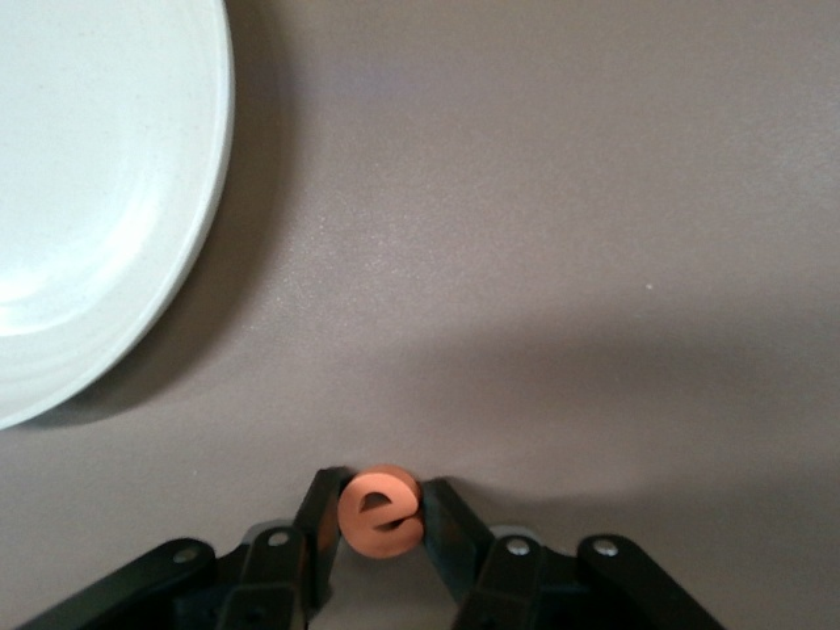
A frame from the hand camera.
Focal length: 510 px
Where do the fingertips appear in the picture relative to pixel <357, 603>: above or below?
Above

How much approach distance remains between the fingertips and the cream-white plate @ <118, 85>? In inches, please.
0.6 in

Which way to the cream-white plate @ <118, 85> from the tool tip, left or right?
Left

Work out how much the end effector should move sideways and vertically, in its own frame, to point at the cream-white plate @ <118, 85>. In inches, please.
3.5 in left and 5.3 in up

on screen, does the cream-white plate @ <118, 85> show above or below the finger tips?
Above

